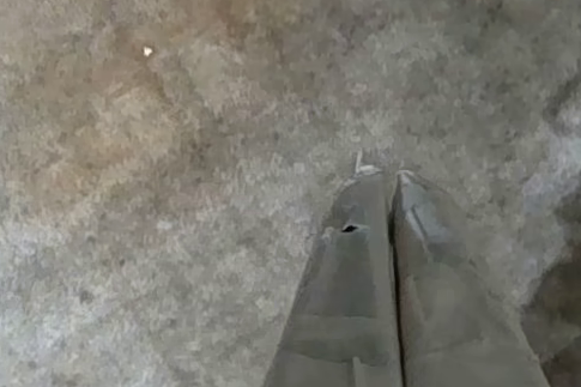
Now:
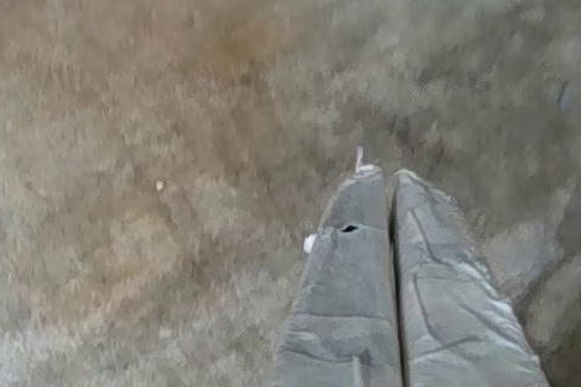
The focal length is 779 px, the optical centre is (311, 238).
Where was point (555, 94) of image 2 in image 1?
out of view
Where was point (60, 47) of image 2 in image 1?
out of view
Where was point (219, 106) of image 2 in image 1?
out of view
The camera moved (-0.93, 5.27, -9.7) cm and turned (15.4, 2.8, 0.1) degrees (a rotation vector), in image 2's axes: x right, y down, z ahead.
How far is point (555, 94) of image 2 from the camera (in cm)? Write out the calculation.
Same point in image 1: out of view, so can't triangulate
Estimated depth ~ 56.6 cm
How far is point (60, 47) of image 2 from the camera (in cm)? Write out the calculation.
Same point in image 1: out of view, so can't triangulate
Estimated depth ~ 56.3 cm
